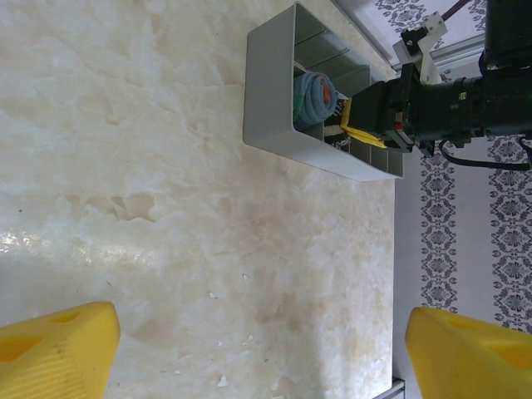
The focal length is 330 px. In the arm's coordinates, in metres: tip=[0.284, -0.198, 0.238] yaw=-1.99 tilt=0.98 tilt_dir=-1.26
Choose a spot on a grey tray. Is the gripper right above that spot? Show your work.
Grey tray: at (293, 43)
Spot straight below the gripper: (39, 273)
Offset right in the image ~ 0.190 m
Offset up in the image ~ 0.237 m
Image right, in the arm's axes = (cos(yaw), sin(yaw)) = (cos(-1.99), sin(-1.99)) = (-0.407, -0.913)
Image up, in the arm's axes = (-sin(yaw), cos(yaw)) = (0.913, -0.407)
Move = offset right * image right + offset up * image up = 0.190 * (-0.407, -0.913) + 0.237 * (0.913, -0.407) = (0.139, -0.270) m
Goal = tip + move = (0.284, -0.198) + (0.139, -0.270) = (0.423, -0.468) m
Length of the move = sqrt(0.139**2 + (-0.270)**2) = 0.304 m
Lined up (within 0.02 m)? 0.304 >= 0.02, so no
